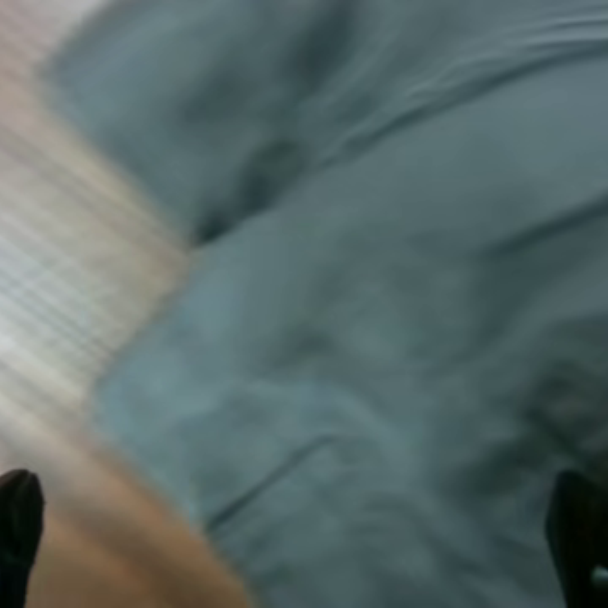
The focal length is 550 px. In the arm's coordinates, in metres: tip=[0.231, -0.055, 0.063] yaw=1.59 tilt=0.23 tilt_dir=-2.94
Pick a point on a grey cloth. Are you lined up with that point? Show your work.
Grey cloth: at (497, 193)
Where the gripper would land: (306, 357)
Offset right in the picture ≈ 0.053 m
Offset up in the picture ≈ 0.051 m
Picture right, in the arm's axes = (cos(yaw), sin(yaw)) = (cos(1.59), sin(1.59)) = (-0.019, 1.000)
Picture up, in the arm's axes = (-sin(yaw), cos(yaw)) = (-1.000, -0.019)
Move = offset right × picture right + offset up × picture up = 0.053 × (-0.019, 1.000) + 0.051 × (-1.000, -0.019) = (-0.052, 0.052) m
New position = tip + move = (0.231, -0.055) + (-0.052, 0.052) = (0.179, -0.003) m
Distance to move = √((-0.052)² + 0.052²) = 0.074 m
Lined up (within 0.02 m)? 0.074 ≥ 0.02, so no
